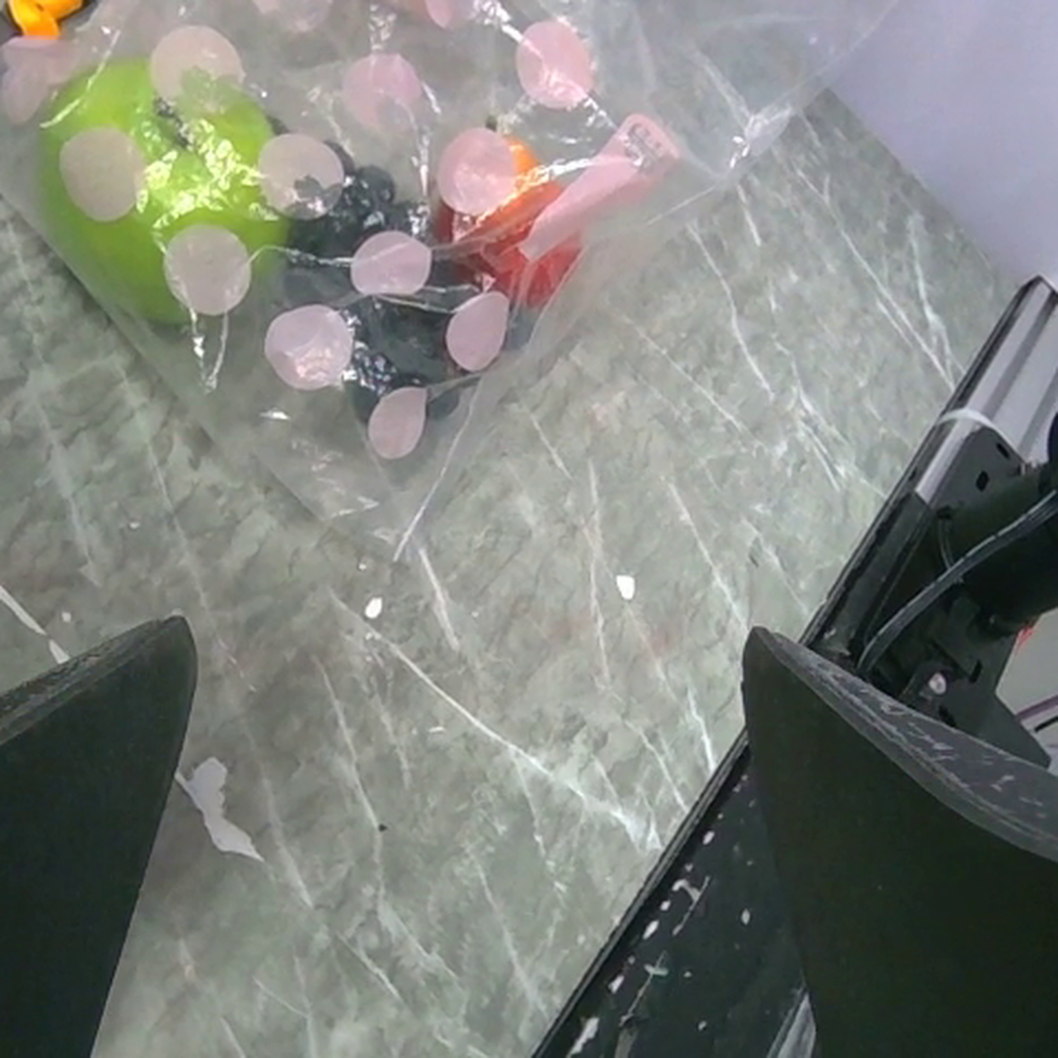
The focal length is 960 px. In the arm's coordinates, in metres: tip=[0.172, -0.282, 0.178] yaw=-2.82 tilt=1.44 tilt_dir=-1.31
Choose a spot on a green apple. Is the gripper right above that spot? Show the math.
Green apple: at (199, 133)
Going straight down, the gripper lands at: (235, 849)
Error right in the picture ≈ -0.059 m
Error up in the picture ≈ 0.184 m
Picture right, in the arm's axes = (cos(yaw), sin(yaw)) = (cos(-2.82), sin(-2.82)) = (-0.949, -0.316)
Picture up, in the arm's axes = (-sin(yaw), cos(yaw)) = (0.316, -0.949)
Move = error right × picture right + error up × picture up = -0.059 × (-0.949, -0.316) + 0.184 × (0.316, -0.949) = (0.114, -0.156) m
New position = tip + move = (0.172, -0.282) + (0.114, -0.156) = (0.286, -0.438) m
Distance to move = √(0.114² + (-0.156)²) = 0.193 m
Lined up (within 0.02 m)? 0.193 ≥ 0.02, so no
